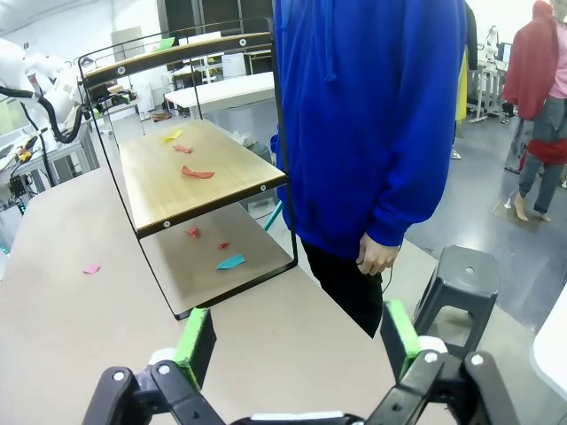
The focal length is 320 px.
How much is the distance from the point at (167,314) to the black stool seen at (461,275)?
=> ~1.003 metres
As seen in the photo, which lies farther from the camera: the shelf seen at (191,190) or the black stool seen at (461,275)?
=> the black stool
Can you see whether the point at (167,314) or the point at (97,85) is farther from the camera?
=> the point at (167,314)
I need to know: is the point at (132,20) over 11 metres from the camera? (yes/no)
=> no
Estimate the depth separation of the point at (478,139) relative to the point at (331,369).
=> ~2.635 metres
Which is further off, the point at (550,129) or the point at (381,252)?
=> the point at (550,129)
